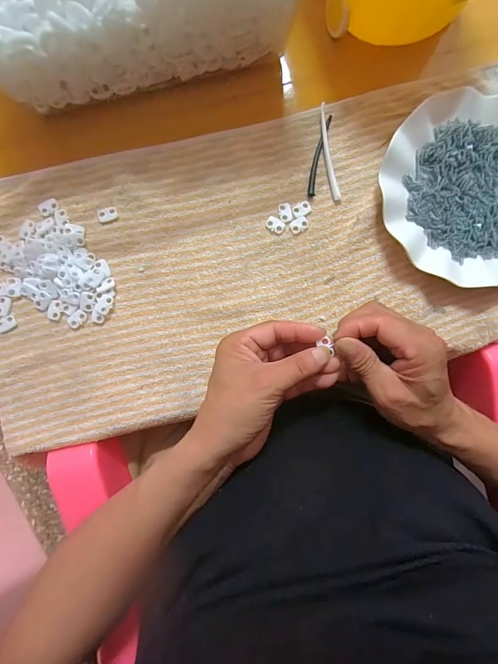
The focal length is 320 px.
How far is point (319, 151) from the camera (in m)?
0.318
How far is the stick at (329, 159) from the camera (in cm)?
31.8
